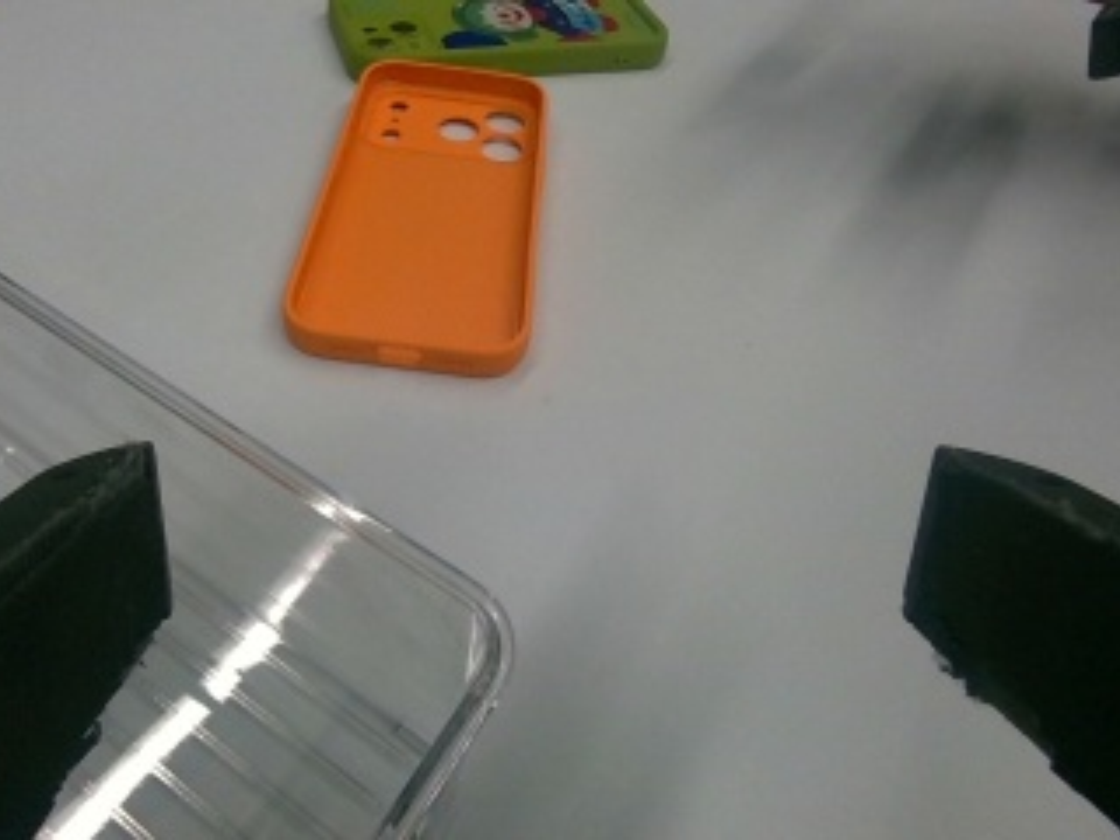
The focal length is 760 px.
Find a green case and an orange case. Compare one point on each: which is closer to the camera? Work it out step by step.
Green case: pixel (523, 36), depth ≈ 34.0 cm
Orange case: pixel (411, 295), depth ≈ 24.5 cm
Comparison: 24.5 < 34.0
Closer: orange case
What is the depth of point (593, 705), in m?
0.170
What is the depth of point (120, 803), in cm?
15.0
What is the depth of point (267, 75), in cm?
32.3
